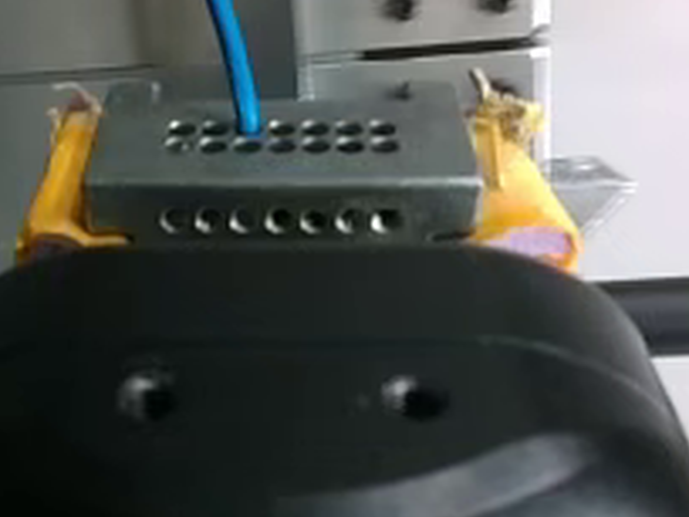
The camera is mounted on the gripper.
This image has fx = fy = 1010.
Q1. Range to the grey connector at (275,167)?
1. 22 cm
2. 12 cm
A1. 2

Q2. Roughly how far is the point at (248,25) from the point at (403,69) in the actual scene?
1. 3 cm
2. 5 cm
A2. 2

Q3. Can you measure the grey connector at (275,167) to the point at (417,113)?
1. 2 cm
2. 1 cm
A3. 1

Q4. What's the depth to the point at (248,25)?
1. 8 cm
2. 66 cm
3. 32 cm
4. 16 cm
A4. 3

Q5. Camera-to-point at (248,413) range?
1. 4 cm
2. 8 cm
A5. 2

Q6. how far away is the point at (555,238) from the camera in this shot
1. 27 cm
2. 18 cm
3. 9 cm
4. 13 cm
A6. 4

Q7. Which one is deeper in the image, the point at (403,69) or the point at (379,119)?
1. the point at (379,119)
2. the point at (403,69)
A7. 2

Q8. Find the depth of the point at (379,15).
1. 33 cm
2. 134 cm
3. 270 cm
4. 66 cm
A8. 1

